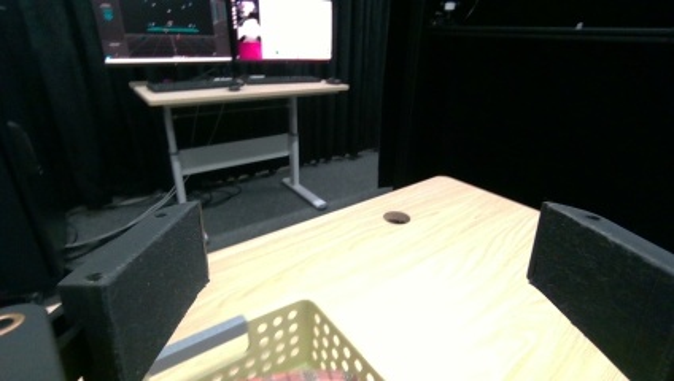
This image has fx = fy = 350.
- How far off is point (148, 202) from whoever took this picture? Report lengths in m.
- Relative to the camera, point (148, 202) sits at a depth of 2.217 metres.
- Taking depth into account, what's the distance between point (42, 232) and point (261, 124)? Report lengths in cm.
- The segment joining point (42, 232) and point (261, 124) has a length of 132.8 centimetres.
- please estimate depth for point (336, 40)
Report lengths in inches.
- The camera sees point (336, 40) at a depth of 100.2 inches.
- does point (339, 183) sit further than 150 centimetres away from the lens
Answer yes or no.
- yes
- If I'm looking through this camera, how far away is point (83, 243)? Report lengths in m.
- Looking through the camera, point (83, 243) is about 1.765 metres away.
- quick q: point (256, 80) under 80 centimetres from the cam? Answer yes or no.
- no
